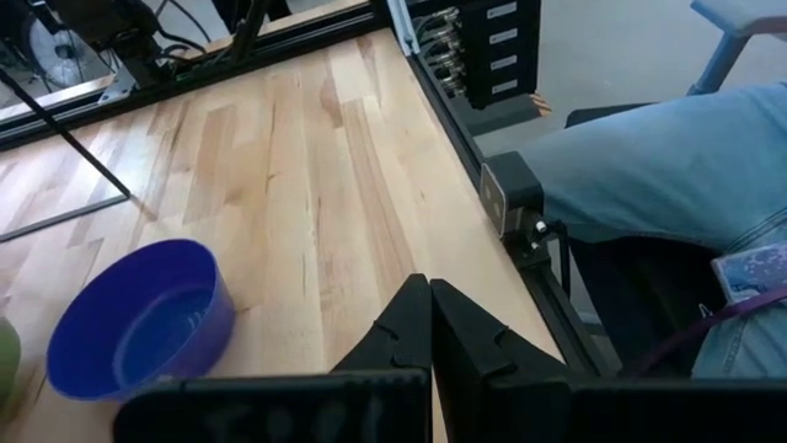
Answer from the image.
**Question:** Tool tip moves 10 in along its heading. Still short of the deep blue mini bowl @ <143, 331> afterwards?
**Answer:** no

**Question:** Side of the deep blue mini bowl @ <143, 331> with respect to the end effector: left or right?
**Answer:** left

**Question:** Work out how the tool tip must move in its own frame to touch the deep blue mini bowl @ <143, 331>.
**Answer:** left by 8.2 in, down by 5.0 in, forward by 6.5 in

